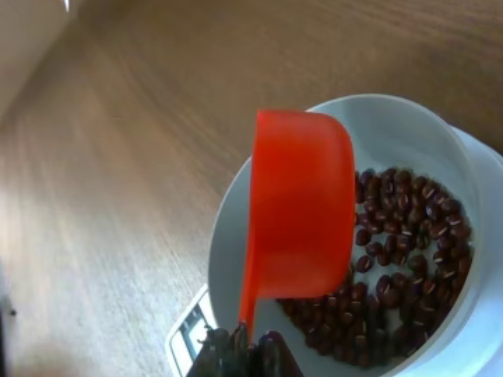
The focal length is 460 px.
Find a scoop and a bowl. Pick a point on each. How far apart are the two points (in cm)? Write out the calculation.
Scoop: at (302, 215), depth ≈ 11.4 cm
Bowl: at (401, 137), depth ≈ 19.1 cm
Offset in the image plane ≈ 5.7 cm
Depth offset = 19.1 - 11.4 = 7.7 cm
Distance = sqrt(offset in the image plane^2 + depth offset^2) = sqrt(5.7^2 + 7.7^2) = 9.6 cm
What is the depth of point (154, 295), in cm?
36.2
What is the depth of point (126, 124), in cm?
52.1
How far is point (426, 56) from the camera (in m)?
0.286
